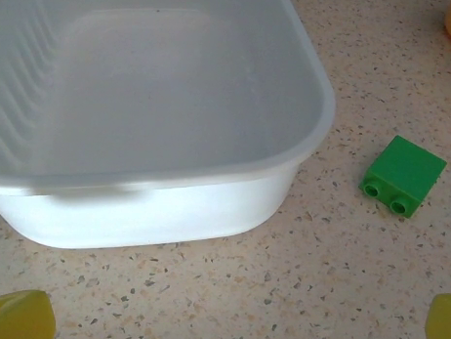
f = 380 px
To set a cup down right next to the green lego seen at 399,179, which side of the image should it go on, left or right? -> Right
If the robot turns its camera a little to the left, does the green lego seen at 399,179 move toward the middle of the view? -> No
